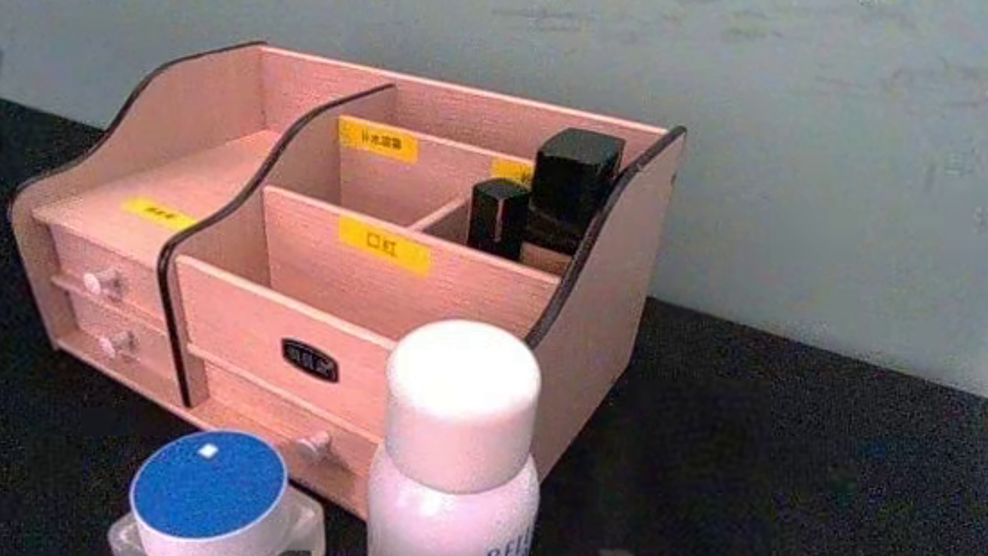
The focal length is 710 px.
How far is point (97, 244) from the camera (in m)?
0.340
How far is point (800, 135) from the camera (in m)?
0.394
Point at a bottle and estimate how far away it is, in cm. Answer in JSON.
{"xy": [452, 506], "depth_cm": 16.0}
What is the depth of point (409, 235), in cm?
30.2
